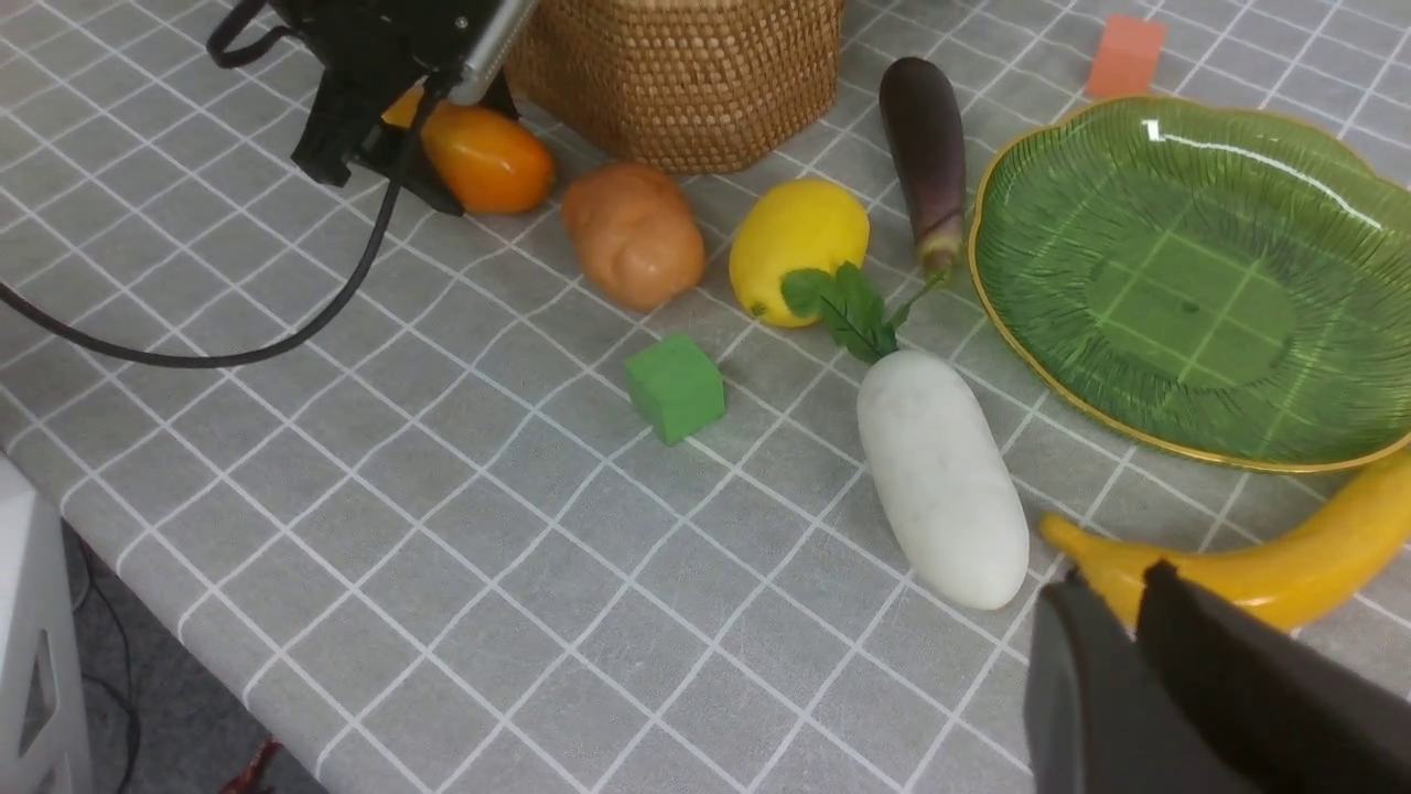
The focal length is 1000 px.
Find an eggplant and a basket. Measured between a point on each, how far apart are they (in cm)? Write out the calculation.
Eggplant: at (918, 103), depth ≈ 58.1 cm
Basket: at (688, 81), depth ≈ 53.9 cm
Gap across the image ≈ 13.2 cm
Depth gap = 58.1 - 53.9 = 4.2 cm
Distance = √(gap across the image² + depth gap²) = √(13.2² + 4.2²) = 13.9 cm
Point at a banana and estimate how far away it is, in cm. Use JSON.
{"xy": [1291, 577], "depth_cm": 41.1}
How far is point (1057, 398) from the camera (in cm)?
50.4
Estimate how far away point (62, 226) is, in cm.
58.2
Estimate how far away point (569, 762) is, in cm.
40.4
